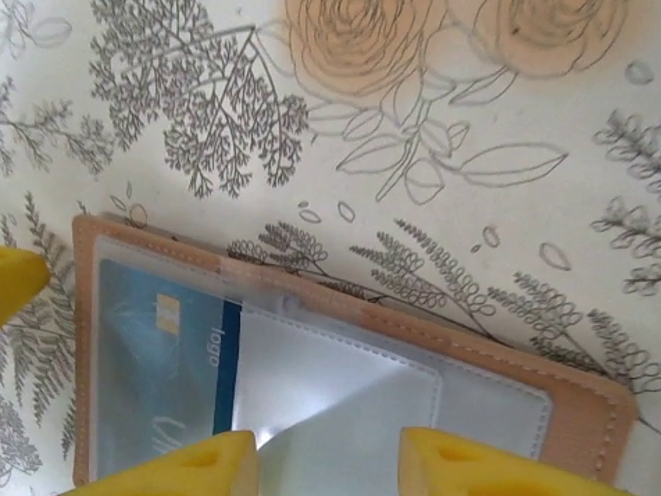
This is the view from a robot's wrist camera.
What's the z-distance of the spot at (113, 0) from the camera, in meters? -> 0.158 meters
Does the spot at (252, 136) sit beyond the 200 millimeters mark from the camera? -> no
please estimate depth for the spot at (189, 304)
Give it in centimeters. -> 15.2 centimeters
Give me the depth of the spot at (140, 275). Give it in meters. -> 0.160 meters
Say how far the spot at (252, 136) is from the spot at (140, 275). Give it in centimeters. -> 5.5 centimeters
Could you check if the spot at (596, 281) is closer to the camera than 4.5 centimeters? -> no
